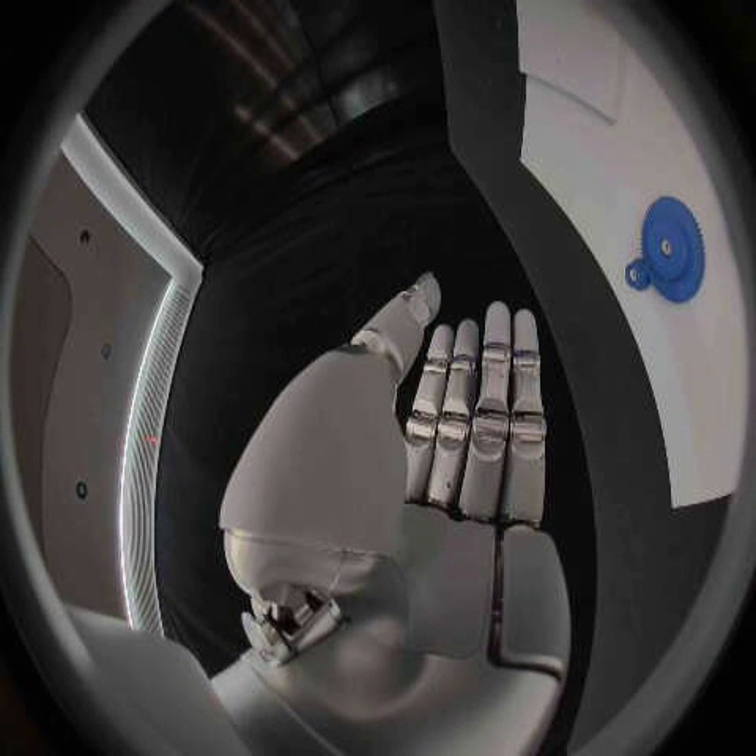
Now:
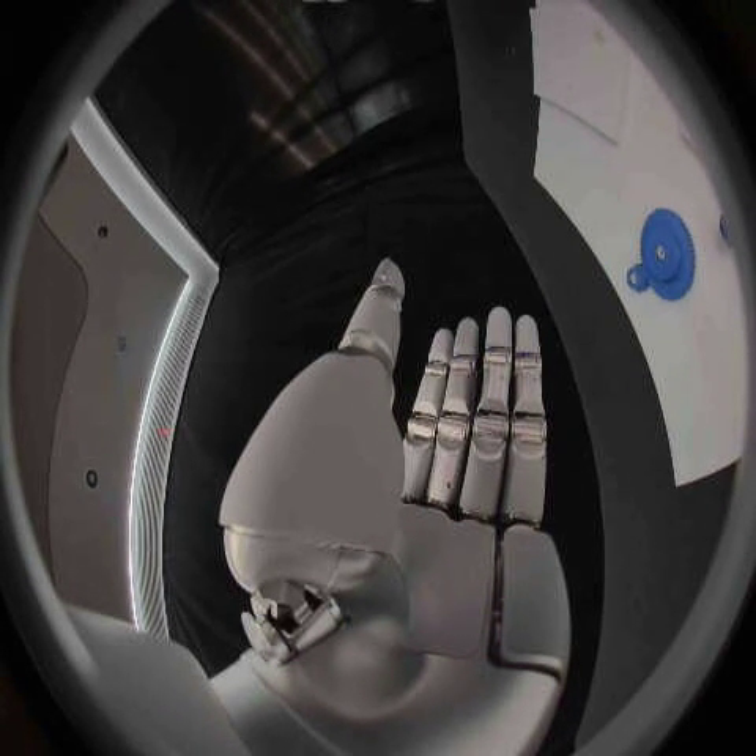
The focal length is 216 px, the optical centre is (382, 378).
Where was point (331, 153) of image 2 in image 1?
[316, 143]
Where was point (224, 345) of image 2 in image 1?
[209, 346]
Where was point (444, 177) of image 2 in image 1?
[431, 166]
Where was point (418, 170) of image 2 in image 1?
[404, 160]
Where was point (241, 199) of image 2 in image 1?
[224, 195]
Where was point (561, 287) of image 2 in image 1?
[553, 281]
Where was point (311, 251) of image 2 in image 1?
[294, 246]
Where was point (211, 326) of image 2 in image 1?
[196, 327]
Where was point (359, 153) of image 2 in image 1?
[344, 144]
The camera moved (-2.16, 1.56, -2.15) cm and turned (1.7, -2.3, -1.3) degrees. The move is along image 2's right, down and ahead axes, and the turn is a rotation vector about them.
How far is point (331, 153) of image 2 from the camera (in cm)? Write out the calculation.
Match in image 1: (316, 143)
Lens distortion: too large to triangulate
Estimated depth ≈ 97.9 cm
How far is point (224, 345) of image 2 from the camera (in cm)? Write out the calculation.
Match in image 1: (209, 346)
Lens distortion: too large to triangulate
Estimated depth ≈ 106.0 cm
